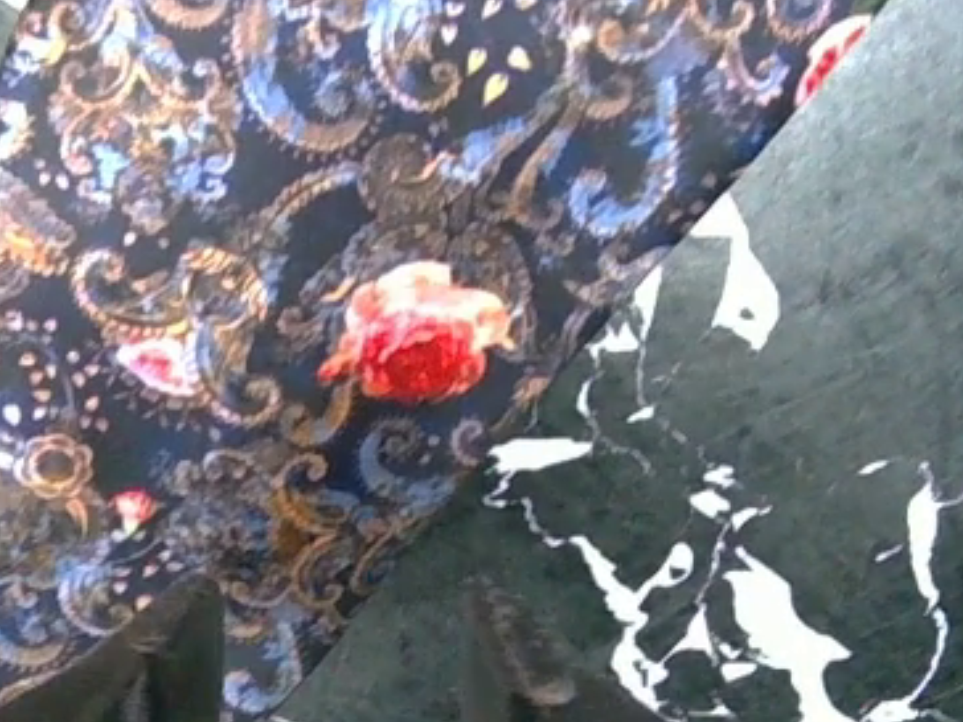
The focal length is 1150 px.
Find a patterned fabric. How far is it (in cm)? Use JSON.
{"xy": [414, 56], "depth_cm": 12.7}
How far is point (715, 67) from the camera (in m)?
0.127
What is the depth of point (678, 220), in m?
0.136
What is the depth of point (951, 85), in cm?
12.7
